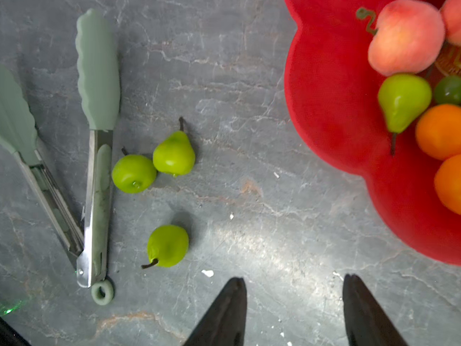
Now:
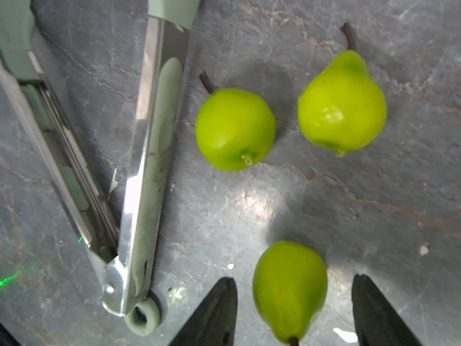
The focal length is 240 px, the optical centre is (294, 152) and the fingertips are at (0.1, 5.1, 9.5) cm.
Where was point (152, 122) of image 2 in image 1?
[95, 176]
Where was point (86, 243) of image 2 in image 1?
[67, 250]
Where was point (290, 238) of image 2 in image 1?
[174, 225]
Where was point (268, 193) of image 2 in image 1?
[160, 203]
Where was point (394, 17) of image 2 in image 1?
[199, 112]
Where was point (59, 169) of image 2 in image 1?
[52, 210]
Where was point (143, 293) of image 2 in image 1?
[102, 274]
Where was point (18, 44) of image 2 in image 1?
[29, 147]
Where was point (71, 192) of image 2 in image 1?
[59, 223]
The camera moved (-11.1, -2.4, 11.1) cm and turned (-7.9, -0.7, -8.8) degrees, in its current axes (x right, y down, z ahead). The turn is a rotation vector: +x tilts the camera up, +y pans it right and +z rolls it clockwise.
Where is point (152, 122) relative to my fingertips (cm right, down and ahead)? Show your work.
Same point in image 1: (95, 176)
Lens distortion: small
Without the rotation = (95, 176) rotated by (7.9, 0.7, 8.8) degrees = (100, 113)
Shift in x = 100 − 152 = -52 px
Pixels from centre = 100 − 294 = -194 px
Depth = (focal length × move right − pixels from centre × move ahead) / shift = (240 × (-11.1) − (-194) × 11.1) / (-52) = (-2664 − (-2153.4)) / (-52) = -510.6 / (-52) = 9.8 cm
Right of the camera = (x − centre x) × depth / focal length = (152 − 294) × 9.8 / 240 = -5.8 cm
Down from the camera = (y − centre y) × depth / focal length = (122 − 152) × 9.8 / 240 = -1.2 cm
From the fingertips = (right, down, depth) − fingertips = (-5.8, -1.2, 9.8) − (0.1, 5.1, 9.5) = (-5.9, -6.3, 0.3) cm
Would the fingertips close on that exact spot? no
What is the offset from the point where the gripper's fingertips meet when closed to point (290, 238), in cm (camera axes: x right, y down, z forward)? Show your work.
Same point in image 1: (174, 225)
Lens distortion: small
Without the rotation = (174, 225) rotated by (7.9, 0.7, 8.8) degrees = (174, 172)
Shift in x = 174 − 290 = -116 px
Pixels from centre = 174 − 294 = -120 px
Depth = (focal length × move right − pixels from centre × move ahead) / shift = (240 × (-11.1) − (-120) × 11.1) / (-116) = (-2664 − (-1332)) / (-116) = -1332 / (-116) = 11.5 cm
Right of the camera ≈ -0.2 cm
Down from the camera ≈ 3.9 cm
From the fingertips = (right, down, depth) − fingertips = (-0.2, 3.9, 11.5) − (0.1, 5.1, 9.5) = (-0.3, -1.2, 2.0) cm
Would the fingertips close on that exact spot? no
